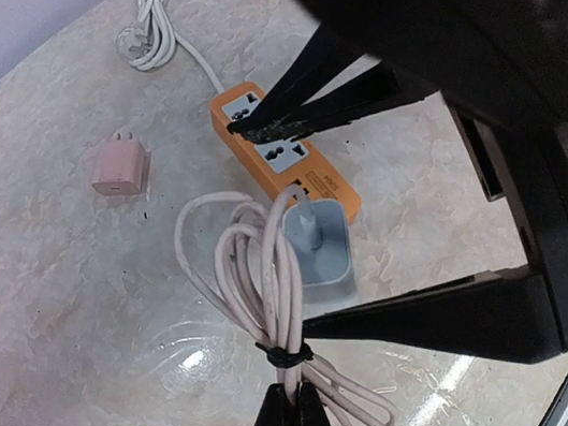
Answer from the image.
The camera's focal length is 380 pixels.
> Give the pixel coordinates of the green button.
I can't tell, because I don't see any green button.
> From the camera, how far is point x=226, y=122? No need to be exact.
The image puts point x=226, y=122 at a depth of 32 centimetres.
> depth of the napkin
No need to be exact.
I can't spot any napkin.
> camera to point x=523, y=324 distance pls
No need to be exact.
The estimated depth of point x=523, y=324 from the camera is 7 centimetres.
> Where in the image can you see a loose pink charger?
x=118, y=166
